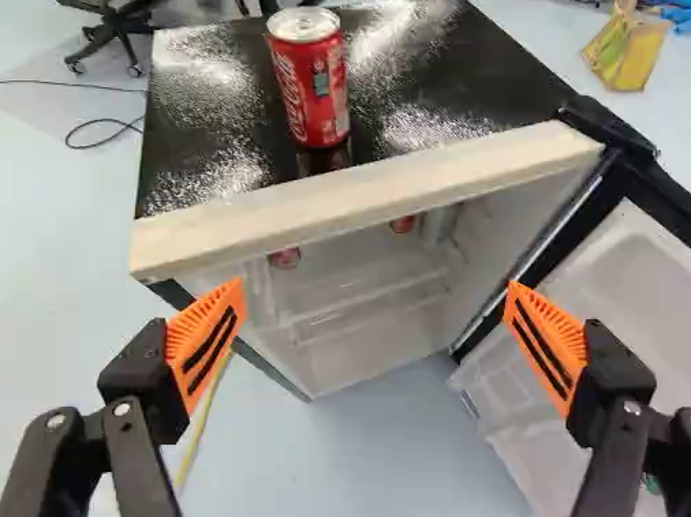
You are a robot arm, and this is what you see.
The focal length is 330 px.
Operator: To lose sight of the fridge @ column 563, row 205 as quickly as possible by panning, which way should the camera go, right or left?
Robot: left
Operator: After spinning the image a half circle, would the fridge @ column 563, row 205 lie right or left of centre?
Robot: left
